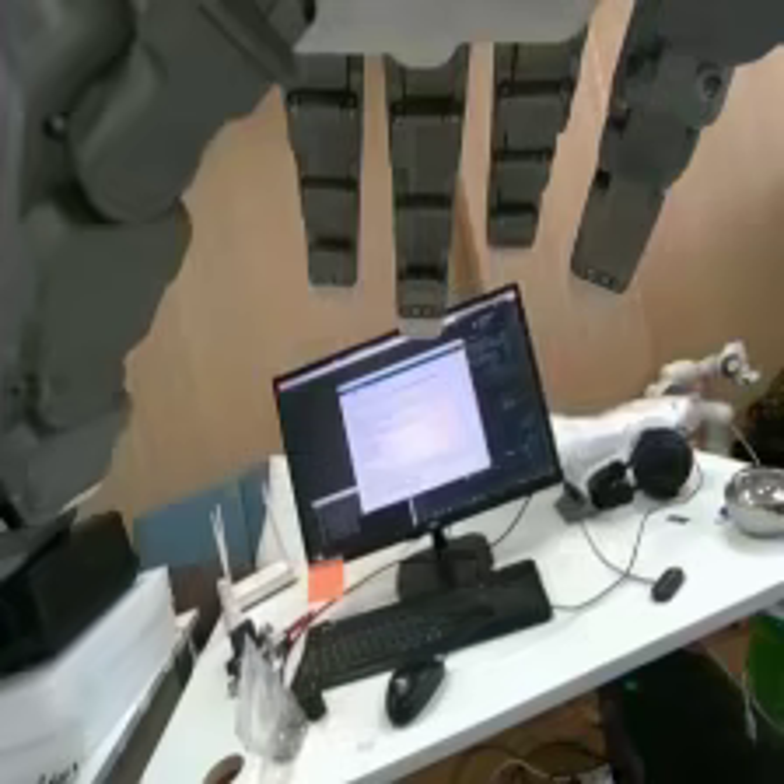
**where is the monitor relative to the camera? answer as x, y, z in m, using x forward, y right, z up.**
(0.992, -0.014, -0.077)

